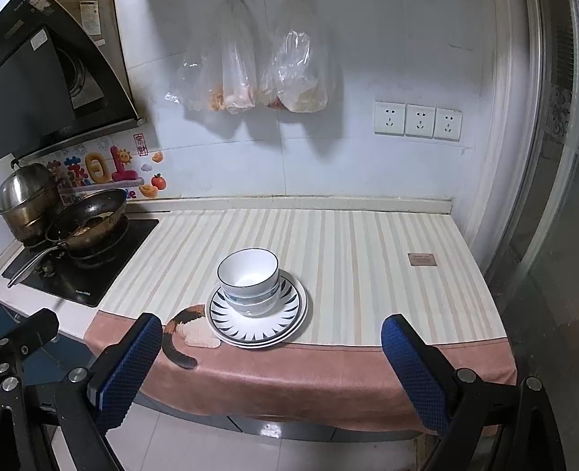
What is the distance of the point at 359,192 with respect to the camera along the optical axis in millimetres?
829

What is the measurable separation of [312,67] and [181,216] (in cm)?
64.6

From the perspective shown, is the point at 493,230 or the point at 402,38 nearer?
the point at 402,38

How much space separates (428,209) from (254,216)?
0.567m

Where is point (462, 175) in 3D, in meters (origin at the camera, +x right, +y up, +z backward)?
(0.550, 0.189, -0.733)

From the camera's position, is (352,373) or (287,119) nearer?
(352,373)

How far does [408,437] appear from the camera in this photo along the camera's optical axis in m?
0.847

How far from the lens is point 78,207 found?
2.516 ft

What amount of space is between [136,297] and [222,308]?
0.257m

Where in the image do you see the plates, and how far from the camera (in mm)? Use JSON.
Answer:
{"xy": [293, 314], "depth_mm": 518}

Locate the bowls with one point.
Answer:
(249,280)

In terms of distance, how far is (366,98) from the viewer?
646mm

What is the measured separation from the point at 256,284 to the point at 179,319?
0.232m

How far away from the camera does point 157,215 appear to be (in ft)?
3.002

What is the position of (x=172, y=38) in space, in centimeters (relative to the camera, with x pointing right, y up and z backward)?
(-31.3, 54.8, -56.8)

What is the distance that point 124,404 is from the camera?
0.069m

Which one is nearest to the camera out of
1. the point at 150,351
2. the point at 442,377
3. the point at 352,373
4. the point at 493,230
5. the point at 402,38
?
the point at 442,377

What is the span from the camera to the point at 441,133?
664 mm

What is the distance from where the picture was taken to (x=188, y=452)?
85.1 cm
